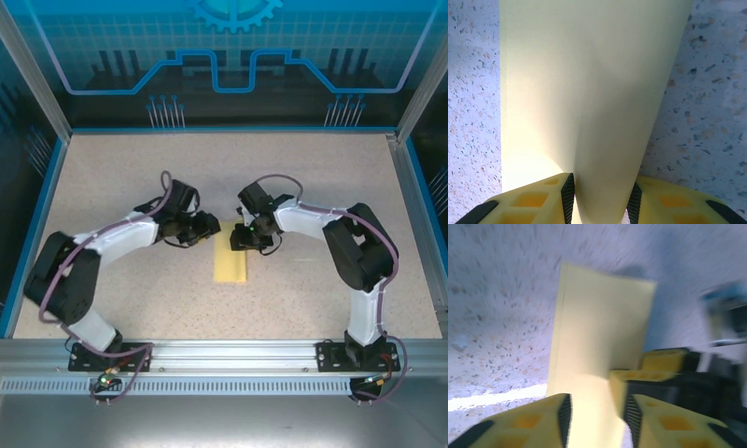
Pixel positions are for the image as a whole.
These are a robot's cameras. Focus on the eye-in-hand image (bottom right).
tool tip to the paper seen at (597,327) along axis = 0.086 m.
